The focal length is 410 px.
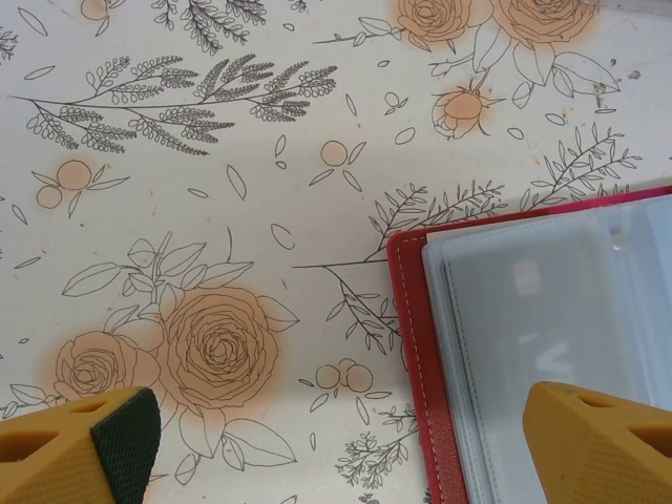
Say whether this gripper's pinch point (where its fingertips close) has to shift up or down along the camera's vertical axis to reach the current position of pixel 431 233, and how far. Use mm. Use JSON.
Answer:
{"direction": "up", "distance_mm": 41}

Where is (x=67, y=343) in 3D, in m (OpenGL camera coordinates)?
(-0.089, -0.031, -0.138)

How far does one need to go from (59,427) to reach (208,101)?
111 millimetres

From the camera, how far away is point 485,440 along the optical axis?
127 millimetres

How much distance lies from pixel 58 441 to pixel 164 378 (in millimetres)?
72

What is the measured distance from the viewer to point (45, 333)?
138 mm

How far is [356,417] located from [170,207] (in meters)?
0.095

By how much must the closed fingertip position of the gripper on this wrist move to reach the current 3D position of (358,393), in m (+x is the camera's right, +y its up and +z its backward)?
(0.007, -0.013, -0.046)

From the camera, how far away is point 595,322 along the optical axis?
135 millimetres

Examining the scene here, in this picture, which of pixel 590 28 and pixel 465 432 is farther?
pixel 590 28

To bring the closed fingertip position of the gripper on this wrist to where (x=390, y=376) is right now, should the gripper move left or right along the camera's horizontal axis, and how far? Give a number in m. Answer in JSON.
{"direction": "right", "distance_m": 0.018}

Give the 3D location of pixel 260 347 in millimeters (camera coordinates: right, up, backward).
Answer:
(-24, -32, -139)

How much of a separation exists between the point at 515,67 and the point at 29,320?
0.626 ft

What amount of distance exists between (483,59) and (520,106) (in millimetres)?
22

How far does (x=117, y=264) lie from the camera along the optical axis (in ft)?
0.459

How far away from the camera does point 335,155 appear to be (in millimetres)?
144

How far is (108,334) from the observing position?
0.453 feet

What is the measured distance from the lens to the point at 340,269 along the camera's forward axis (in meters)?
0.142

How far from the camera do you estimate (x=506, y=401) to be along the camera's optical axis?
0.128 meters

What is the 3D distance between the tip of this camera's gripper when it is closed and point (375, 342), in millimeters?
49

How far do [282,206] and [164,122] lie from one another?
2.01 inches

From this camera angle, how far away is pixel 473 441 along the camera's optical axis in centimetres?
12.7

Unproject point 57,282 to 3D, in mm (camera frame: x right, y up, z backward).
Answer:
(-93, -10, -139)
